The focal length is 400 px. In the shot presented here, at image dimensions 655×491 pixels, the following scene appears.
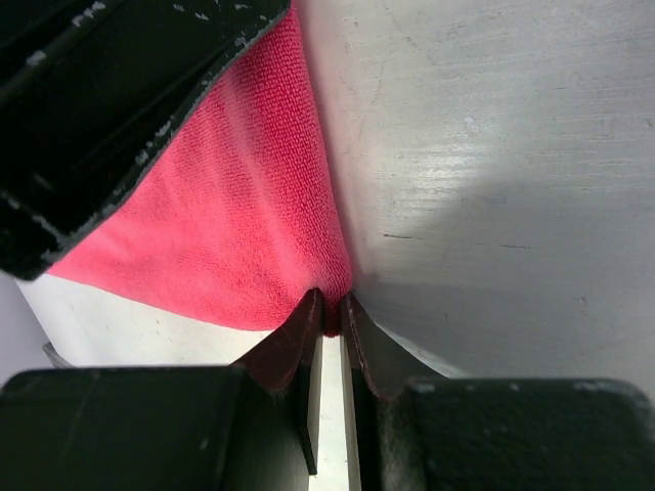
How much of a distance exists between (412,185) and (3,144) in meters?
0.090

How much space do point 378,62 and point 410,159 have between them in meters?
0.026

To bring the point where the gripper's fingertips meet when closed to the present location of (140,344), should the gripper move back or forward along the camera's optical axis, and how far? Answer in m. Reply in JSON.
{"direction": "forward", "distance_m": 0.192}

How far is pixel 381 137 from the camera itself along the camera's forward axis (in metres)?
0.113

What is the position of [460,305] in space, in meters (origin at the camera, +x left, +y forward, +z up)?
(-0.037, 0.121, -0.016)

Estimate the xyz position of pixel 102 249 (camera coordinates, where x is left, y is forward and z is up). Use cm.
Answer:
(14.1, 24.2, 0.2)

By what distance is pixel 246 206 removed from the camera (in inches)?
5.83

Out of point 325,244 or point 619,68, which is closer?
point 619,68

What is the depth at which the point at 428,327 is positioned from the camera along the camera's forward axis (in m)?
0.132

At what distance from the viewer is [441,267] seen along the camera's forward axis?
0.119 metres

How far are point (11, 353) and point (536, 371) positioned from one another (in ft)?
2.644

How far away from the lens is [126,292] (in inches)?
9.60

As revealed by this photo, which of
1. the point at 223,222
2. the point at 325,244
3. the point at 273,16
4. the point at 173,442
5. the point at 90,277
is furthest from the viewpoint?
the point at 90,277

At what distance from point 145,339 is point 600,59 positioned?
0.342 metres

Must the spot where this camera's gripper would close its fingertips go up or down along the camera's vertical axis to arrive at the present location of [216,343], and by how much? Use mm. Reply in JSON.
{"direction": "down", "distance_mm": 37}

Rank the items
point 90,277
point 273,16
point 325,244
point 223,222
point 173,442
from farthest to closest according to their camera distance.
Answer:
point 90,277
point 223,222
point 325,244
point 273,16
point 173,442

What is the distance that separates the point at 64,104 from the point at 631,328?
12.7 cm

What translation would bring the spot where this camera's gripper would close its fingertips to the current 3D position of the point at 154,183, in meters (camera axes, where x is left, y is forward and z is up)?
(0.078, 0.025, 0.048)

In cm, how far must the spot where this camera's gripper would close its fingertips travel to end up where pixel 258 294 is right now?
3.5

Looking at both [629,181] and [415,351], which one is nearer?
[629,181]

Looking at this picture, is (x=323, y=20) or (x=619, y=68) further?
(x=323, y=20)

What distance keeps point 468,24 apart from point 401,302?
0.082 metres

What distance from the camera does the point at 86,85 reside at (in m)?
0.072

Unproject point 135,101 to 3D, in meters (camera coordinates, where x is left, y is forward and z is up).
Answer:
(0.041, 0.081, 0.031)

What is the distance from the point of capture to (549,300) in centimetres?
10.3

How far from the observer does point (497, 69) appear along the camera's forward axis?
0.088 meters

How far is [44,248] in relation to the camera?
0.071 m
